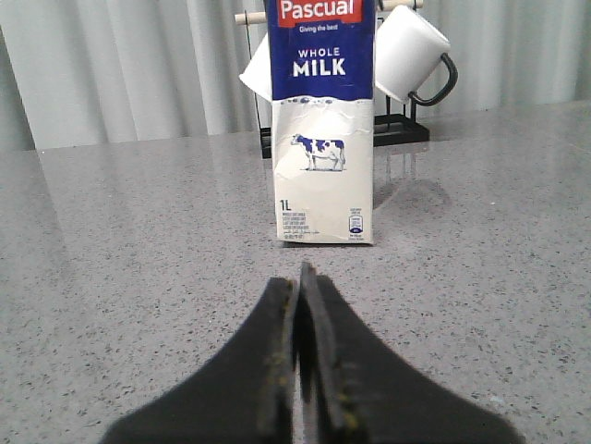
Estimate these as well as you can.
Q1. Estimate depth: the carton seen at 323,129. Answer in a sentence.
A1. The carton seen at 323,129 appears at a camera distance of 0.315 meters.

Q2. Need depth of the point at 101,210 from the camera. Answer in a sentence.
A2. The point at 101,210 appears at a camera distance of 0.467 meters.

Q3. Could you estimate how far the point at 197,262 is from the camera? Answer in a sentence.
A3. From the look of it, the point at 197,262 is 0.344 meters from the camera.

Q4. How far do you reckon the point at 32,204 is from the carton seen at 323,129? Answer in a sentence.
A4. The estimated distance from the carton seen at 323,129 to the point at 32,204 is 0.364 meters.

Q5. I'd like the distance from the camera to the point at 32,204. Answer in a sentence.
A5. The point at 32,204 appears at a camera distance of 0.501 meters.

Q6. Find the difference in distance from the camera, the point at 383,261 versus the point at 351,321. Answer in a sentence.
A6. In this image, the point at 383,261 is behind the point at 351,321 by roughly 0.228 meters.

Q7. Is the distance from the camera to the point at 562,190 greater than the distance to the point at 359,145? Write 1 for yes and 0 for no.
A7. 1

